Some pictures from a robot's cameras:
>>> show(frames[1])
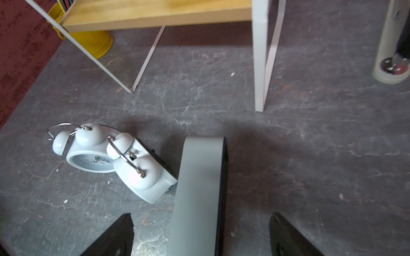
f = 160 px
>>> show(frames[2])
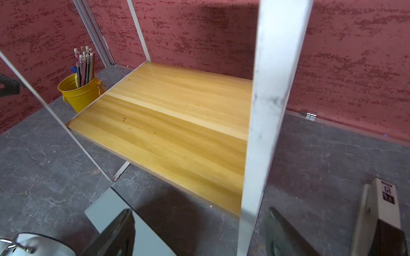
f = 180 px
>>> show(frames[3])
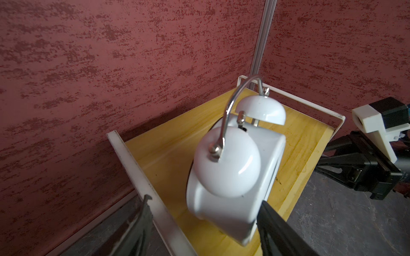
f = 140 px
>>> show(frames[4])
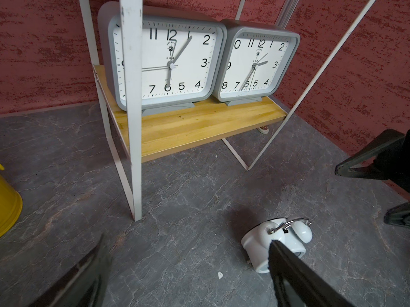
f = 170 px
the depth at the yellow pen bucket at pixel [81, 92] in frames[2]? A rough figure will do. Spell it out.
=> Forty-three centimetres.
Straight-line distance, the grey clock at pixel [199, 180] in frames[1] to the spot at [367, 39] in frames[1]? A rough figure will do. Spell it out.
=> Thirty-four centimetres.
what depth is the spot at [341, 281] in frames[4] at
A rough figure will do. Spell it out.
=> Thirty-four centimetres.
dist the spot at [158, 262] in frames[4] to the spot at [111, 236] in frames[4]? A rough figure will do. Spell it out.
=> Eight centimetres.
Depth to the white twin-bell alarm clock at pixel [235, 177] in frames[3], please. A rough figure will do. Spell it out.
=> Seven centimetres.
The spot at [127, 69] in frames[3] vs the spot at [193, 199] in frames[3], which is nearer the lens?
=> The spot at [193, 199] in frames[3].
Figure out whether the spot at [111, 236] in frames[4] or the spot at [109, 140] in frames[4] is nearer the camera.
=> The spot at [111, 236] in frames[4].
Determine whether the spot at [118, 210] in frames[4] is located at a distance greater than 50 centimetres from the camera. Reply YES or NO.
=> NO.
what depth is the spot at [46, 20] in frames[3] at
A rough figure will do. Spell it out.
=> Twenty-one centimetres.
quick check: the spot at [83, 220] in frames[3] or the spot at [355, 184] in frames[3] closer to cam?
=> The spot at [355, 184] in frames[3].
